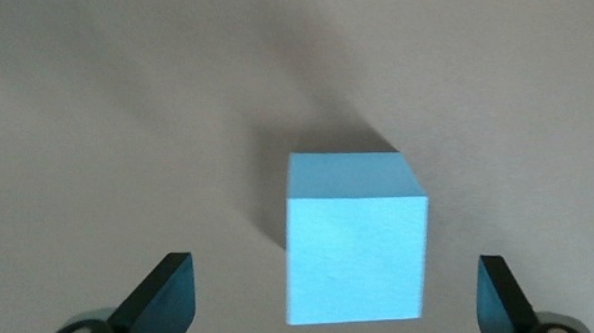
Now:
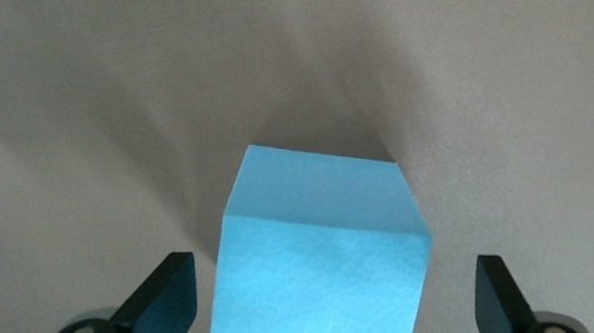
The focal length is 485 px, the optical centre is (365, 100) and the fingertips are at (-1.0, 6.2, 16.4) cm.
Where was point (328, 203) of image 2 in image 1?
[353, 184]
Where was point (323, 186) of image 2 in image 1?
[348, 173]
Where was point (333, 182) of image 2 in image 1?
[354, 170]
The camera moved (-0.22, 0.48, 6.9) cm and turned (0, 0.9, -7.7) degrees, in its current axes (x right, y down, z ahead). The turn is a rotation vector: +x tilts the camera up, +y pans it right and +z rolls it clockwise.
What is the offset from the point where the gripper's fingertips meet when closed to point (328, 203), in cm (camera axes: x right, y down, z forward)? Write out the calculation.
Same point in image 1: (353, 184)
Lens distortion: small
Without the rotation = (353, 184) rotated by (0, -0.9, 7.7) degrees = (334, 181)
Disparity in y = 181 - 203 = -22 px
Pixels from centre = 181 - 100 = 81 px
Depth = (focal length * move down - pixels from centre * move ahead) / disparity = (485 * 0.48 - 81 * 6.9) / (-22) = (232.8 - 558.9) / (-22) = -326.1 / (-22) = 14.8 cm
Right of the camera = (x - centre x) * depth / focal length = (328 - 365) * 14.8 / 485 = -1.1 cm
Down from the camera = (y - centre y) * depth / focal length = (203 - 100) * 14.8 / 485 = 3.1 cm
From the fingertips = (right, down, depth) - fingertips = (-1.1, 3.1, 14.8) - (-1.0, 6.2, 16.4) = (-0.1, -3.1, -1.6) cm
Would closing now pinch that exact spot? no
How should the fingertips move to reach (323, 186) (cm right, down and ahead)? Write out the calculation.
Same point in image 1: (348, 173)
Lens distortion: small
Without the rotation = (348, 173) rotated by (0, -0.9, 7.7) degrees = (331, 170)
Disparity in y = 170 - 186 = -16 px
Pixels from centre = 170 - 100 = 70 px
Depth = (focal length * move down - pixels from centre * move ahead) / disparity = (485 * 0.48 - 70 * 6.9) / (-16) = (232.8 - 483) / (-16) = -250.2 / (-16) = 15.6 cm
Right of the camera = (x - centre x) * depth / focal length = (323 - 365) * 15.6 / 485 = -1.4 cm
Down from the camera = (y - centre y) * depth / focal length = (186 - 100) * 15.6 / 485 = 2.8 cm
From the fingertips = (right, down, depth) - fingertips = (-1.4, 2.8, 15.6) - (-1.0, 6.2, 16.4) = (-0.4, -3.4, -0.8) cm
Would closing now pinch that exact spot? no
